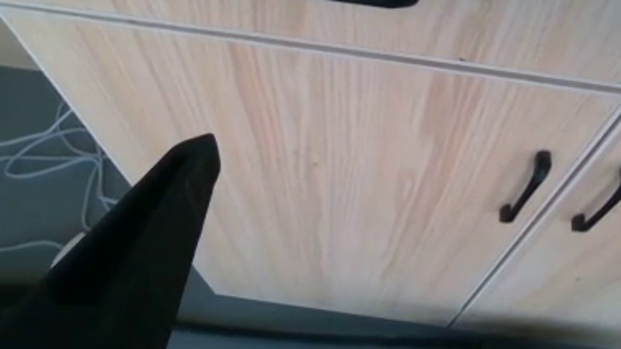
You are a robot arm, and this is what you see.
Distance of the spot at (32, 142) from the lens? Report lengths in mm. Approximately 1242 mm.
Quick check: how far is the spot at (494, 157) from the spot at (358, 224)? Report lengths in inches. Estimated: 8.7 in.
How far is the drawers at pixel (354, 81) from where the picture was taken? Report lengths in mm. Roughly 394 mm from the viewpoint.
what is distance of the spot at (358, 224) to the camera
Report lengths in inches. I'd estimate 24.8 in.
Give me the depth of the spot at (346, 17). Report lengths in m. I'd say 0.337 m.
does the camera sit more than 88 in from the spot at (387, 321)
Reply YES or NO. NO
